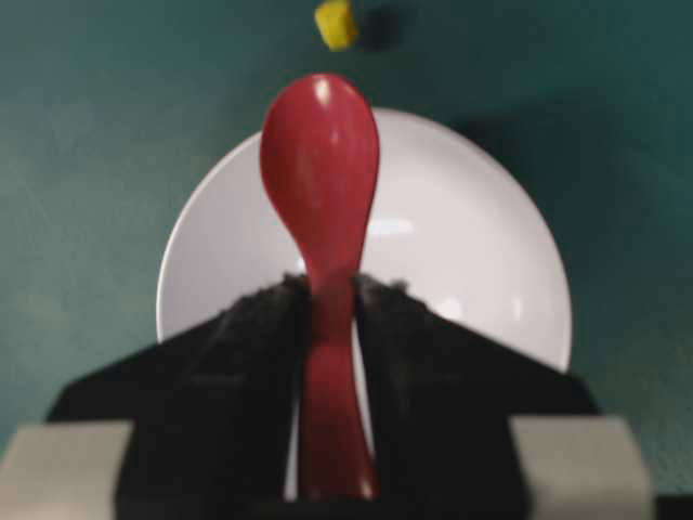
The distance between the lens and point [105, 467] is 7.0 cm.
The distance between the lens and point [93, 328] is 37.4 cm.
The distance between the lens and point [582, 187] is 31.1 cm.
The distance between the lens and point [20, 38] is 37.9 cm.
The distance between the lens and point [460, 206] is 29.5 cm.
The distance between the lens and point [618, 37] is 30.2 cm.
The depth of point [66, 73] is 37.2 cm.
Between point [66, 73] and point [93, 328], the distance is 13.6 cm.
